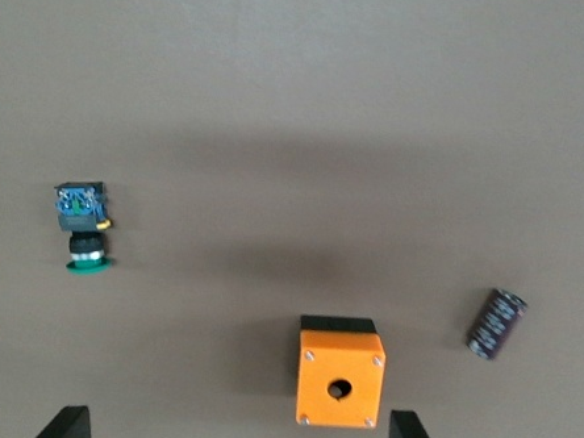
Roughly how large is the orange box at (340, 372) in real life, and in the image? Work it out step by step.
True size ≈ 9.7 cm
Edge pixels: (338, 425), (344, 318)
Size in pixels = √((344 − 338)² + (425 − 318)²) = 107 px
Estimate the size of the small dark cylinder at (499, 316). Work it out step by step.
True size ≈ 6.4 cm
Edge pixels: (479, 354), (512, 294)
Size in pixels = √((512 − 479)² + (354 − 294)²) = 68 px
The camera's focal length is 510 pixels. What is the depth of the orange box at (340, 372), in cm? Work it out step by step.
Distance = focal length × true size ÷ size in pixels = 510 × 9.7 ÷ 107 = 46.2 cm
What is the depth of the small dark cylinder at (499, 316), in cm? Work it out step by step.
Distance = focal length × true size ÷ size in pixels = 510 × 6.4 ÷ 68 = 48.0 cm
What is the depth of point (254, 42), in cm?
41.2
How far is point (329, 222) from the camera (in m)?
0.46
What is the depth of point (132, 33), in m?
0.41
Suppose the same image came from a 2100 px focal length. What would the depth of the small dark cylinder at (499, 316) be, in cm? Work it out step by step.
Distance = focal length × true size ÷ size in pixels = 2100 × 6.4 ÷ 68 = 197.6 cm
